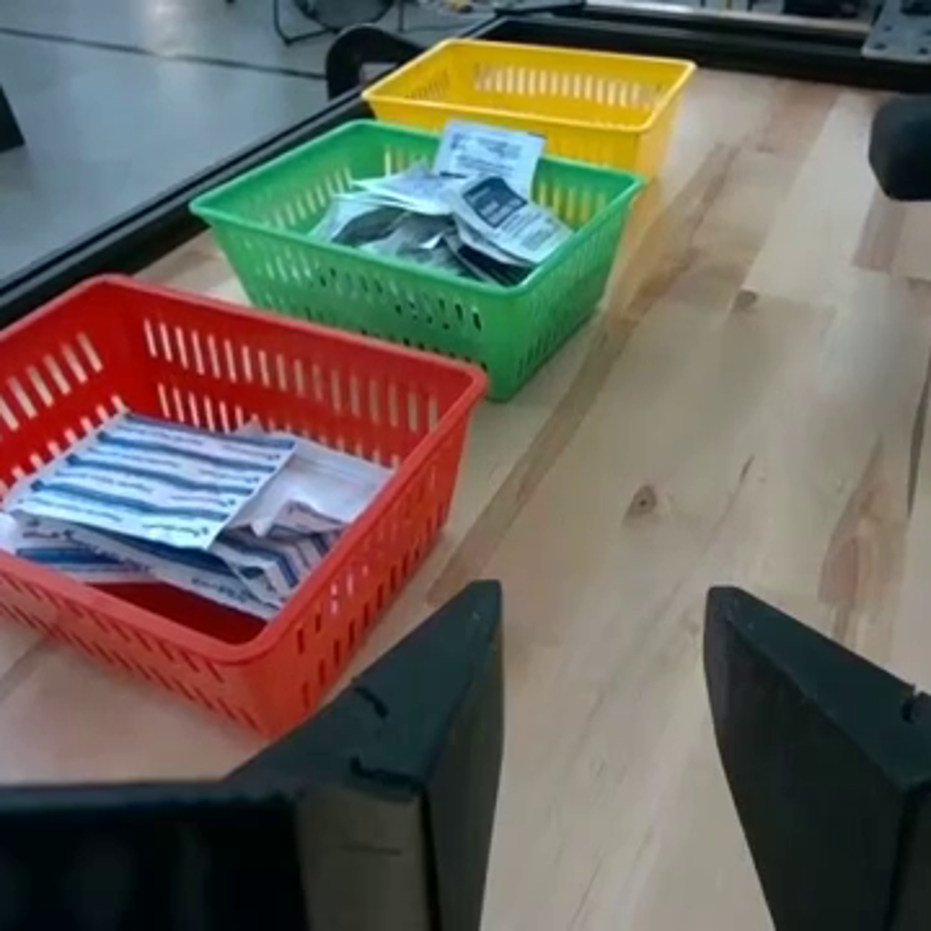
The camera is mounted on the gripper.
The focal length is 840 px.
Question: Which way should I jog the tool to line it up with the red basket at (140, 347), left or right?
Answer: Hmm, left.

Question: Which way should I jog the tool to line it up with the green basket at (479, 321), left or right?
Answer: Hmm, left.

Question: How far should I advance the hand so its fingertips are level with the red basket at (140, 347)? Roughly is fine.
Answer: 19 centimeters forward.

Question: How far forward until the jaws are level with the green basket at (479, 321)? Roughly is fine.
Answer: The green basket at (479, 321): 21 centimeters.

